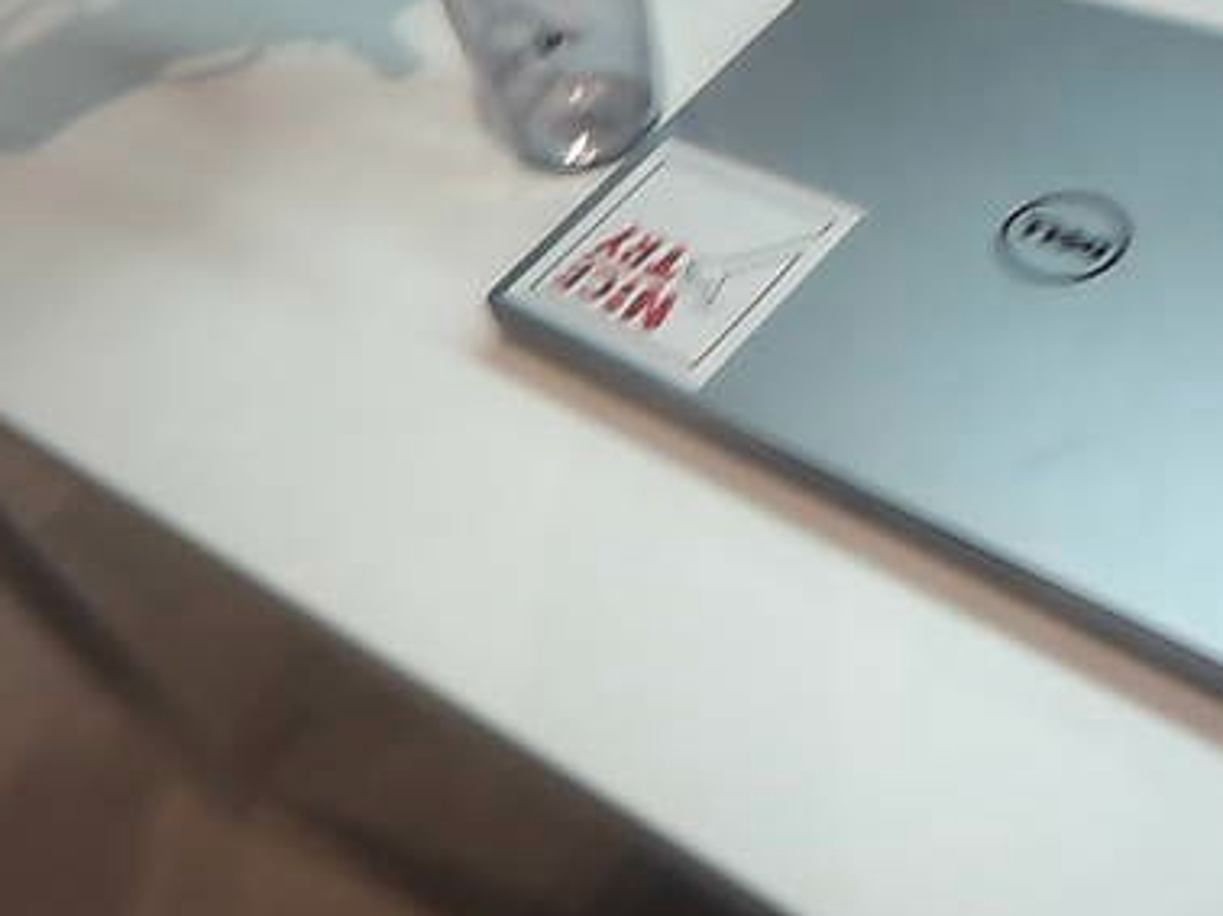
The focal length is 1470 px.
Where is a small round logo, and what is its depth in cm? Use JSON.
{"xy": [1062, 244], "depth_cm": 47.0}
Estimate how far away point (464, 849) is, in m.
1.291
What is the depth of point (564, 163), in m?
0.578
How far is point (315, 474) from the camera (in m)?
0.503
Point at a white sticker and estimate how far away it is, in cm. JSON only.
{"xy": [684, 263], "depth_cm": 50.2}
